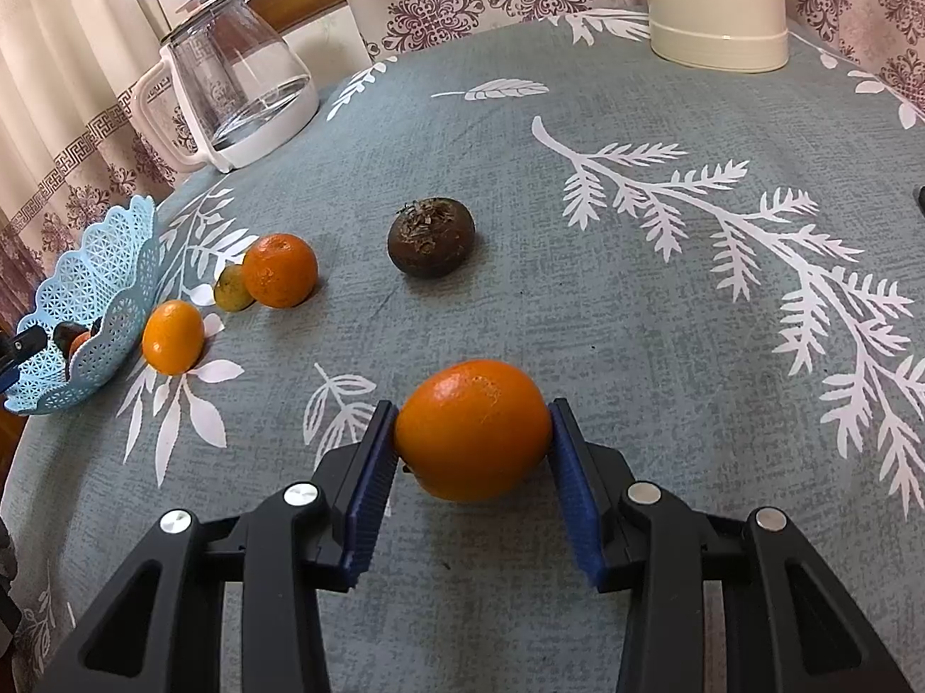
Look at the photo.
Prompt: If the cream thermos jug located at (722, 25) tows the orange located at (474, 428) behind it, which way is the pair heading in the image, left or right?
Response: Right

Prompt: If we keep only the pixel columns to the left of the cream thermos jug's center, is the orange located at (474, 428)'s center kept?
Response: Yes

